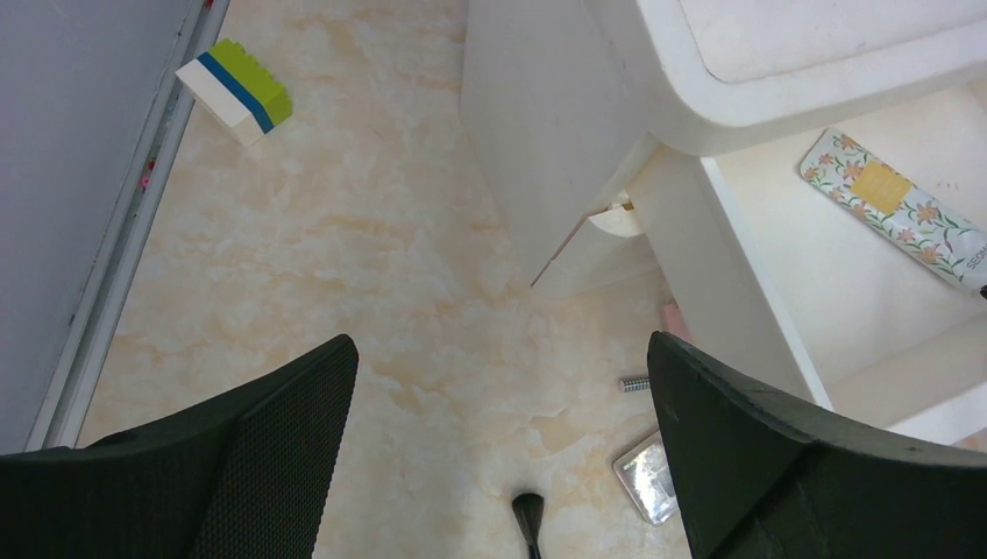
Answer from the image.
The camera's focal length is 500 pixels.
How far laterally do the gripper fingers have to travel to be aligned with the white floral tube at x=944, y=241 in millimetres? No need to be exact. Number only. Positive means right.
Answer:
219
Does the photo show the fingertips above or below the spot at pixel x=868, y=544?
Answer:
above
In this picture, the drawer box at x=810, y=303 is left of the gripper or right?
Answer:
right
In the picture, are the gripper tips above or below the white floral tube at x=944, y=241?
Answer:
below
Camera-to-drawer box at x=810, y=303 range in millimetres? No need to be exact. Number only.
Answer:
246
